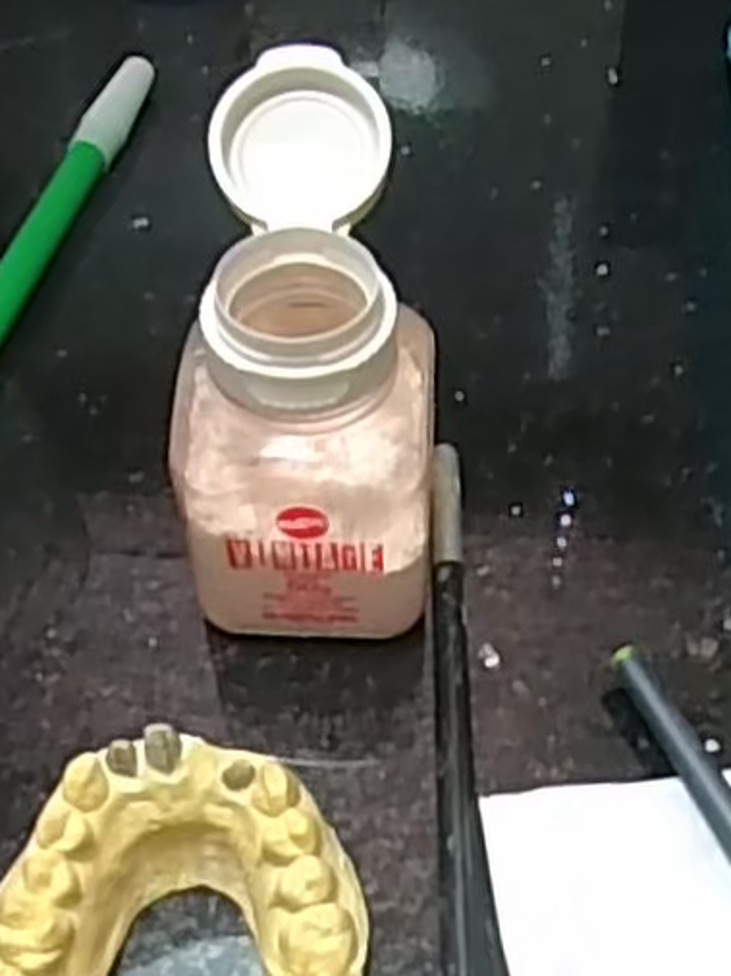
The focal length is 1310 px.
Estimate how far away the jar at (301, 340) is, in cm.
22.2
